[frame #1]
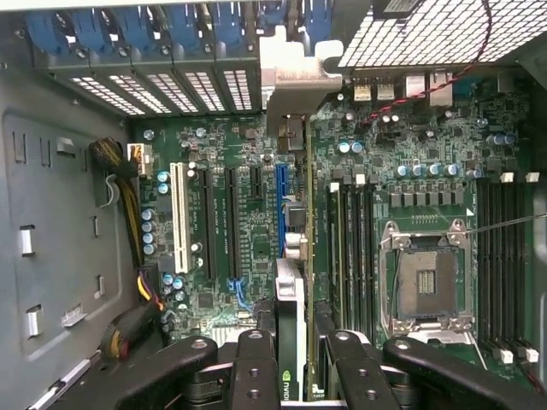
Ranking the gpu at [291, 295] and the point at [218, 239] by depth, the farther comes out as the point at [218, 239].
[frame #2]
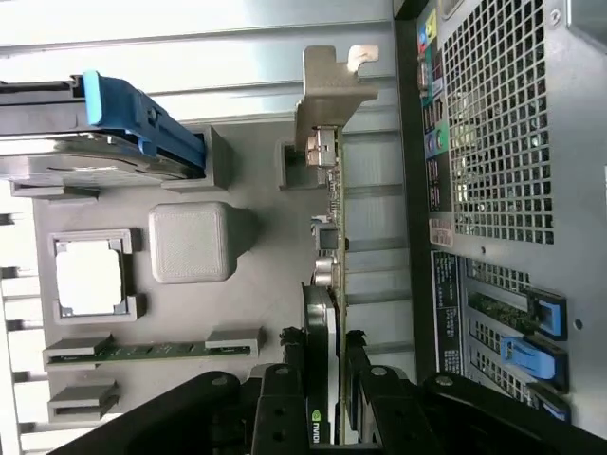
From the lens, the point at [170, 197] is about 27.0 cm away.
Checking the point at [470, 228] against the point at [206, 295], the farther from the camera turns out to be the point at [206, 295].
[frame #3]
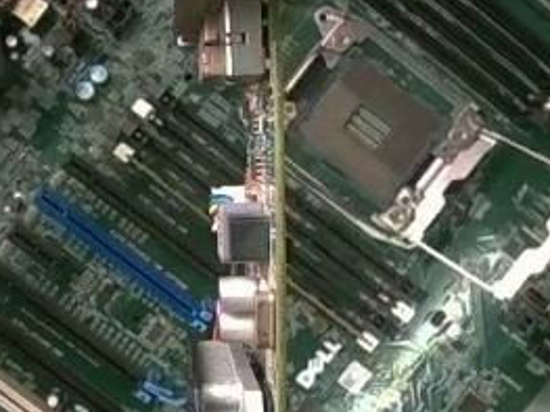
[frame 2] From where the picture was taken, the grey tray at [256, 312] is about 27.6 cm away.
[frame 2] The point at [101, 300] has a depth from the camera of 25.5 cm.
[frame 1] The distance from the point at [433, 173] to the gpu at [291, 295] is 18.7 cm.
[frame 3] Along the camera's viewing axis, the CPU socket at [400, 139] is 38.8 cm out.
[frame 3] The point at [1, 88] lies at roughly 36.7 cm from the camera.
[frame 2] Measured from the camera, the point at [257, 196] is 27.3 cm away.
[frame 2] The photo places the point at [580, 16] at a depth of 12.1 cm.
